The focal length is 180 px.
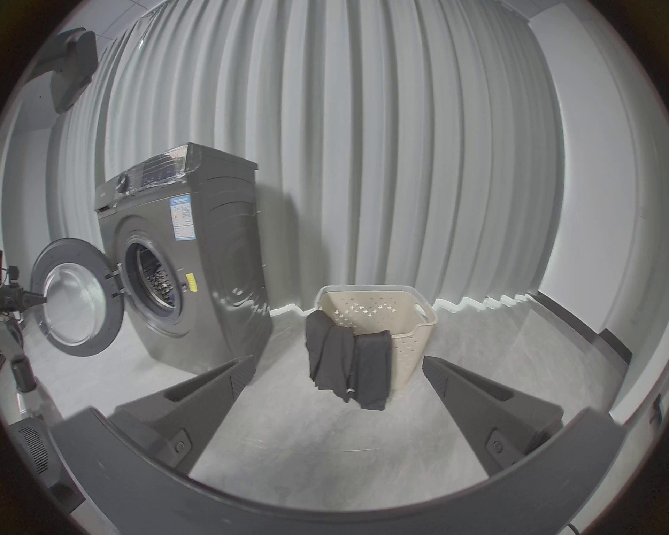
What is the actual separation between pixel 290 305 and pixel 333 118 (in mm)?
1123

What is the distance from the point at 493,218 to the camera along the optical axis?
89.9 cm

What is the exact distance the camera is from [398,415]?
51.4cm

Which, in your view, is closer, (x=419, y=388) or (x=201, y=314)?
(x=201, y=314)

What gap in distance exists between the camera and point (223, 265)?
49.7 centimetres

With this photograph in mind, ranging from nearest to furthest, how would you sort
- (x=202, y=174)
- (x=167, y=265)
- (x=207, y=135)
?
(x=202, y=174) < (x=167, y=265) < (x=207, y=135)

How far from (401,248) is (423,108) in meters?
0.766

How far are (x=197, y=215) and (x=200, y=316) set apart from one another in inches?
12.00

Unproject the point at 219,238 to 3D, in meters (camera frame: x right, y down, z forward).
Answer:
(-0.339, -0.086, 0.475)

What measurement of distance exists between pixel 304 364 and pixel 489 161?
1463 millimetres

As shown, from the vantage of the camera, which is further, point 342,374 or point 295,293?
point 295,293

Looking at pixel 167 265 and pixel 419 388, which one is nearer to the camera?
pixel 167 265

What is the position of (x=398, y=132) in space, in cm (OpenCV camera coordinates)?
(32.8, -70.1, 78.4)

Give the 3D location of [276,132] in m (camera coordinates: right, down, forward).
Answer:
(-0.307, -0.703, 0.783)

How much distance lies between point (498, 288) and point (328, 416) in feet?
4.708

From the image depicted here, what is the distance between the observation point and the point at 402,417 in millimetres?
505

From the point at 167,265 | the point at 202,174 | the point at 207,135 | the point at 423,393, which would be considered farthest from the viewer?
the point at 207,135

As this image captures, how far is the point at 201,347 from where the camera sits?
523 millimetres

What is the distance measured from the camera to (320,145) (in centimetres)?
83.1

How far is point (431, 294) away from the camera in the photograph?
1076 millimetres

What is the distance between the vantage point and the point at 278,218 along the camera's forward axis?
95.4 cm

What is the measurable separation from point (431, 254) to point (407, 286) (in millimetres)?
453

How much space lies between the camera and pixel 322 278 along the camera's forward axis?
3.673ft
